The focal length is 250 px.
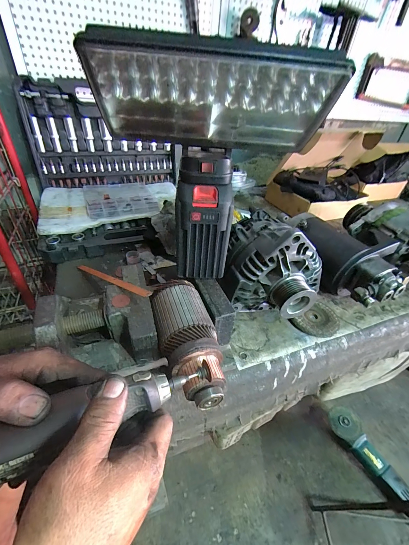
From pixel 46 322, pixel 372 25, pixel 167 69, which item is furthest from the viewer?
pixel 372 25

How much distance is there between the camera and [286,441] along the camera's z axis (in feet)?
2.693

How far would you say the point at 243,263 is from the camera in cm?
41.1

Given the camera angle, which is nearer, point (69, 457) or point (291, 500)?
point (69, 457)

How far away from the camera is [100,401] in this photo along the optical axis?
7.54 inches

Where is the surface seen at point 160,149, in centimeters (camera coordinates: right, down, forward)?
(-13.3, -37.5, 76.3)

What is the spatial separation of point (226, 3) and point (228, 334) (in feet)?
2.716

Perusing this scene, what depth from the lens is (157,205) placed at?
0.652m

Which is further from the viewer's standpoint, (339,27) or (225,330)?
(339,27)

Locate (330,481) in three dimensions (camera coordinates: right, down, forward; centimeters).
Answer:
(37.7, 62.3, 75.0)

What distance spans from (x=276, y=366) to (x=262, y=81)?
1.222 feet

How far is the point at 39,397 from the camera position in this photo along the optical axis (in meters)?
0.189

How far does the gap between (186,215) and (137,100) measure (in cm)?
12.9

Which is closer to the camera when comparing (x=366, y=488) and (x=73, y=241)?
(x=73, y=241)

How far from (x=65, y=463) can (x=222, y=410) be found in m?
0.286

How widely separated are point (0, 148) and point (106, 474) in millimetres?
762

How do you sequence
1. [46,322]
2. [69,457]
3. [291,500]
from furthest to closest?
1. [291,500]
2. [46,322]
3. [69,457]

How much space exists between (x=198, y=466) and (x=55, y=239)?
2.451ft

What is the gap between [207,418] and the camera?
39.3 centimetres

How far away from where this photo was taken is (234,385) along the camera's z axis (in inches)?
15.05

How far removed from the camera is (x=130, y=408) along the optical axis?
22.0 cm

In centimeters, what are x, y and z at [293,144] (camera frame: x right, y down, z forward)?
(10.6, -15.2, 29.8)

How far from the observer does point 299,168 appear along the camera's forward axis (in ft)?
2.940
